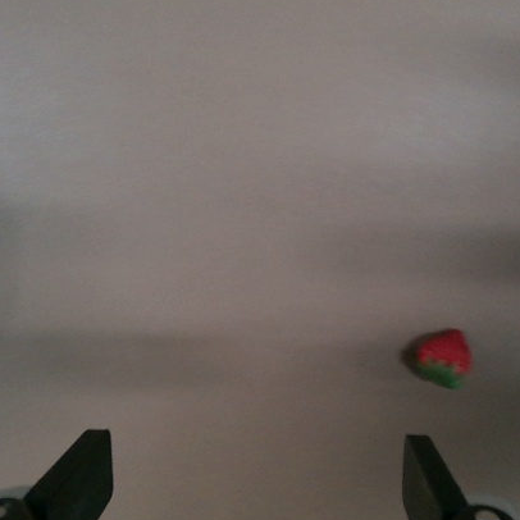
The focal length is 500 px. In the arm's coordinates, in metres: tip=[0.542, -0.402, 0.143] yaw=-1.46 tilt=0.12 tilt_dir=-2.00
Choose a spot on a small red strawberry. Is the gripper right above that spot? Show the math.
Small red strawberry: at (437, 357)
Spot straight below the gripper: (247, 340)
Gap right in the image ≈ 0.114 m
Gap up in the image ≈ -0.012 m
Image right, in the arm's axes = (cos(yaw), sin(yaw)) = (cos(-1.46), sin(-1.46)) = (0.111, -0.994)
Image up, in the arm's axes = (-sin(yaw), cos(yaw)) = (0.994, 0.111)
Move = gap right × image right + gap up × image up = 0.114 × (0.111, -0.994) + (-0.012) × (0.994, 0.111) = (0.001, -0.115) m
Goal = tip + move = (0.542, -0.402) + (0.001, -0.115) = (0.543, -0.517) m
Length of the move = √(0.001² + (-0.115)²) = 0.115 m
Lined up (within 0.02 m)? 0.115 ≥ 0.02, so no
